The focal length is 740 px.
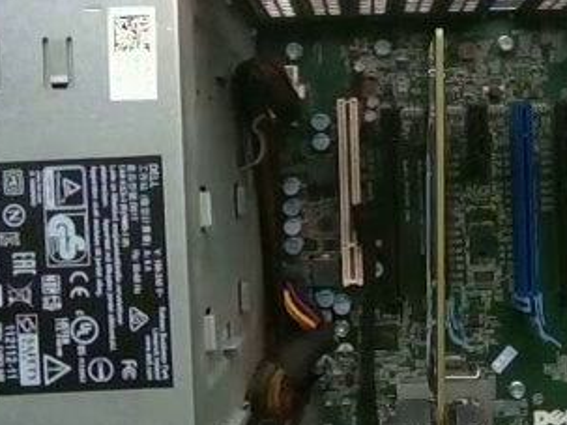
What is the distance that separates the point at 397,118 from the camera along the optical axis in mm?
336

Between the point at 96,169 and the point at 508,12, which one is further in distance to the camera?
the point at 508,12

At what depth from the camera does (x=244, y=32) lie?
319 mm

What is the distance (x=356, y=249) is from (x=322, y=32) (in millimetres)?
104

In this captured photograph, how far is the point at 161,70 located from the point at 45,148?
3.8cm

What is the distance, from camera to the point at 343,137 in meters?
0.33

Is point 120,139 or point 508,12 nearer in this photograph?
point 120,139

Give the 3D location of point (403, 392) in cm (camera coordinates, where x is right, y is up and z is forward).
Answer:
(5.6, -8.3, 34.3)

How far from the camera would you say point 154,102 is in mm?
209

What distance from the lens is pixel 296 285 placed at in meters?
0.33

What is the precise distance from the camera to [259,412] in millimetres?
287

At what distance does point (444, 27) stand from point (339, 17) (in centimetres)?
5.0

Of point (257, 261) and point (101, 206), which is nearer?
point (101, 206)

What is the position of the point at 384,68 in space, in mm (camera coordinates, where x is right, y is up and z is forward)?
(48, 68, 344)

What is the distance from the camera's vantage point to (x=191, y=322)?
0.21 m

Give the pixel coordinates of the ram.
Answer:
[440,223]

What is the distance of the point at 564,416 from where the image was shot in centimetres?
34.1

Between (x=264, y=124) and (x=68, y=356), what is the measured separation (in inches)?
5.20
